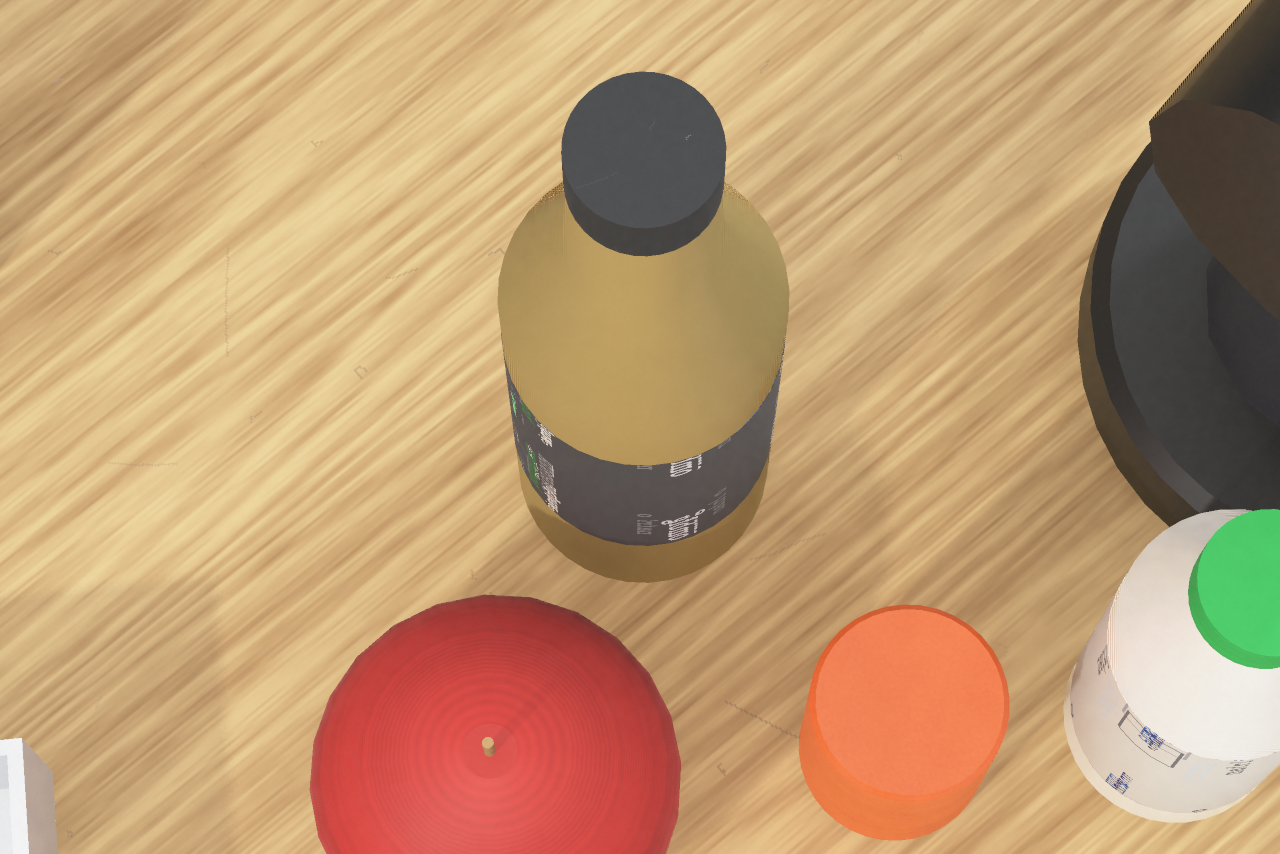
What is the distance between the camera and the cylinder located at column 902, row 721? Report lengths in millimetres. 830
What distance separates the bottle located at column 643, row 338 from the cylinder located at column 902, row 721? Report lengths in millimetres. 136
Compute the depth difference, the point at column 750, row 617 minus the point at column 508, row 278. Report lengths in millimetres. 130
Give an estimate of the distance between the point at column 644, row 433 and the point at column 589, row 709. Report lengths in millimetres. 82
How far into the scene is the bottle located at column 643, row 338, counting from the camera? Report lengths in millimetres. 737
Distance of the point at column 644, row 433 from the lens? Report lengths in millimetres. 765
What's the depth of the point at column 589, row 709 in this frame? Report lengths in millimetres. 820
